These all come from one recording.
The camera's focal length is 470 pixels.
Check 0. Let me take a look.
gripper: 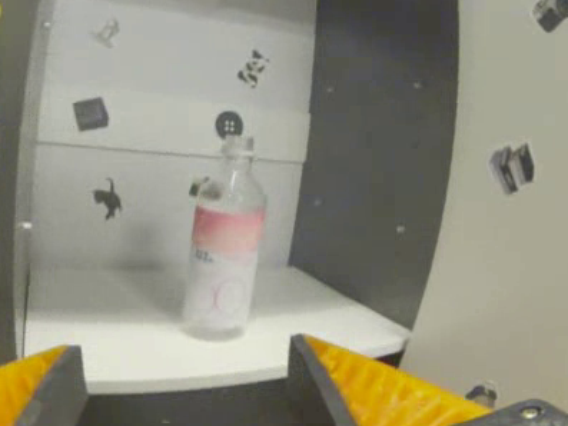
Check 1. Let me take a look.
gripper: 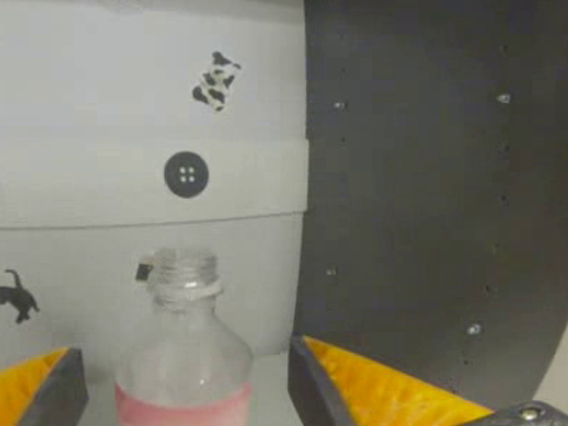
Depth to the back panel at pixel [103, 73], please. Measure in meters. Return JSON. {"value_m": 0.328}
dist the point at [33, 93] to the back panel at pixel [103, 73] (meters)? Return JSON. {"value_m": 0.061}
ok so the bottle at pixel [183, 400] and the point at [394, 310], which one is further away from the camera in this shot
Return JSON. {"value": "point at [394, 310]"}
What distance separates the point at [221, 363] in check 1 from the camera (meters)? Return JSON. {"value_m": 0.186}
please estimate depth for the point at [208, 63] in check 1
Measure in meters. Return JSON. {"value_m": 0.374}
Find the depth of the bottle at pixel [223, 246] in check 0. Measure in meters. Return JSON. {"value_m": 0.389}
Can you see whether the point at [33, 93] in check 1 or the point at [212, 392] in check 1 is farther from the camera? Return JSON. {"value": "point at [33, 93] in check 1"}
